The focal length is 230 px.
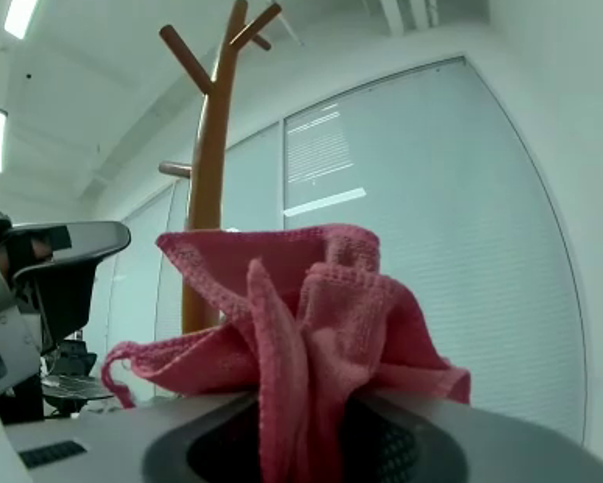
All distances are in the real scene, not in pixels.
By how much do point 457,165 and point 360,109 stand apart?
1.760 feet

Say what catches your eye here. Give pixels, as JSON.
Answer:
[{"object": "cloth", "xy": [310, 321]}, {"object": "pole", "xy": [212, 189]}]

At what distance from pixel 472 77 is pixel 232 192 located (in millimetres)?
1326

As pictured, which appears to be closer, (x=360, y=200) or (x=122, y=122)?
(x=360, y=200)

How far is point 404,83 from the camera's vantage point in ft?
3.19

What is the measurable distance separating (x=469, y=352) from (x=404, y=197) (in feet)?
1.88

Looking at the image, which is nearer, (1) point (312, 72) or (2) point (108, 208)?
(1) point (312, 72)

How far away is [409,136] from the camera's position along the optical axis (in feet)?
2.90

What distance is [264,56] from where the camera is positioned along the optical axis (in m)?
1.65

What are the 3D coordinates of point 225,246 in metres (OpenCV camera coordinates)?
(-0.035, 0.002, 0.105)

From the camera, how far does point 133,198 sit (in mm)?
2138

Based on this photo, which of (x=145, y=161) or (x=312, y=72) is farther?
(x=145, y=161)

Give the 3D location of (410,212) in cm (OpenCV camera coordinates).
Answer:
(38.7, -10.8, 79.3)

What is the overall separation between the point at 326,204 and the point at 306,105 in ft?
2.15

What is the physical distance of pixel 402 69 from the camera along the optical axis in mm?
988

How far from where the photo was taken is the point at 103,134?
2081 mm

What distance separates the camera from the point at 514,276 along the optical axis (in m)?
0.56

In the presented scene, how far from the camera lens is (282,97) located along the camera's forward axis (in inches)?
53.56
